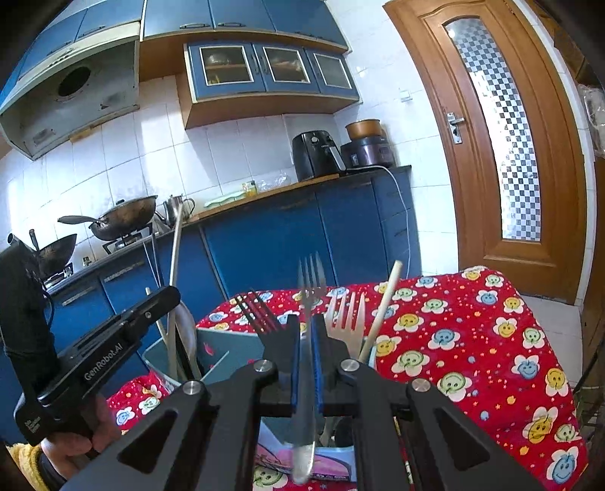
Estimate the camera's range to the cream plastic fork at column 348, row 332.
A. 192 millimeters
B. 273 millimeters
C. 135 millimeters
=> C
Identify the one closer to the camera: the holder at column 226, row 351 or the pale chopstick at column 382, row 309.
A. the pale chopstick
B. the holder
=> A
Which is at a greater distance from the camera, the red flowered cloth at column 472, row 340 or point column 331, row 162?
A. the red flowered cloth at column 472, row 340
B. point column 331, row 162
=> B
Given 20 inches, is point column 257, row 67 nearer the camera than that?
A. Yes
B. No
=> B
